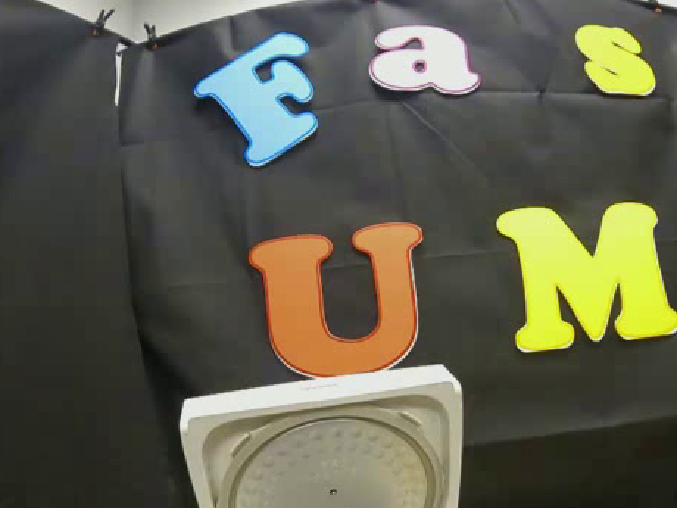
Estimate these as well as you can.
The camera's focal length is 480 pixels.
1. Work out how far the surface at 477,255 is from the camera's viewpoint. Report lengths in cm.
80 cm
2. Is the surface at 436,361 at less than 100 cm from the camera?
yes
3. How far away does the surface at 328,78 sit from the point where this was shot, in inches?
37 in
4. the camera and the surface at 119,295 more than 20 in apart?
yes
